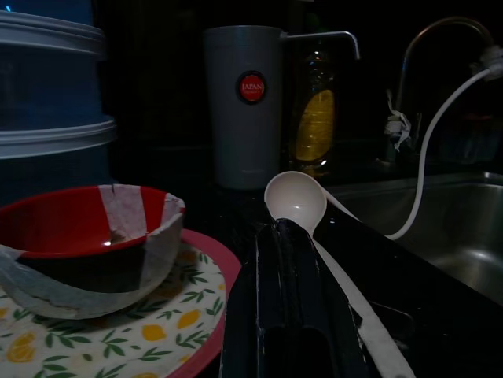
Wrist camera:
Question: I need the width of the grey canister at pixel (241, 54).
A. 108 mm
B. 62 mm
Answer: A

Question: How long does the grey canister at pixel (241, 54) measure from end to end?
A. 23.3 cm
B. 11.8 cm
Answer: A

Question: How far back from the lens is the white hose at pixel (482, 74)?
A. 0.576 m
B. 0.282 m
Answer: A

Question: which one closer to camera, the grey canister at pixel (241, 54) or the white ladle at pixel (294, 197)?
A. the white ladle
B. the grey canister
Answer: A

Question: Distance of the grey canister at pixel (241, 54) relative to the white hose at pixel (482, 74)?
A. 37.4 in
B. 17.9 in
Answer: B

